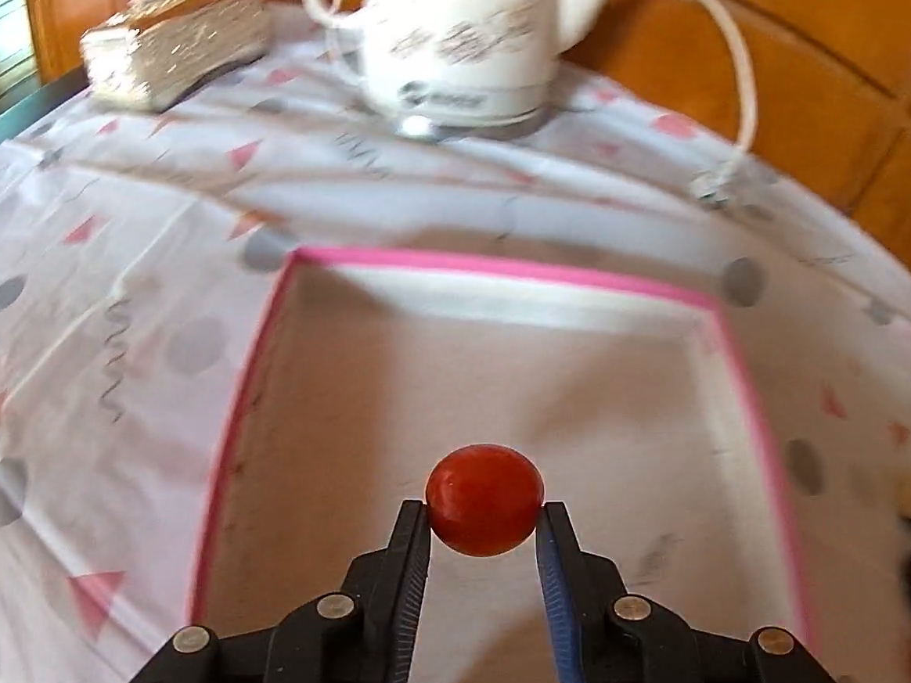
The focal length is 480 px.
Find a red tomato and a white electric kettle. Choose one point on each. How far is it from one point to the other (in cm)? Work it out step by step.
Red tomato: pixel (486, 494), depth ≈ 11.3 cm
White electric kettle: pixel (465, 21), depth ≈ 23.5 cm
Difference across the image ≈ 25.3 cm
Depth difference = 23.5 - 11.3 = 12.2 cm
Total distance = √(difference across the image² + depth difference²) = √(25.3² + 12.2²) = 28.1 cm
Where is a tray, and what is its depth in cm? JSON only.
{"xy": [390, 357], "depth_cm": 18.6}
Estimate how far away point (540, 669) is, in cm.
12.9
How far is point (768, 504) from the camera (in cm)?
15.1
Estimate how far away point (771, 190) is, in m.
0.34
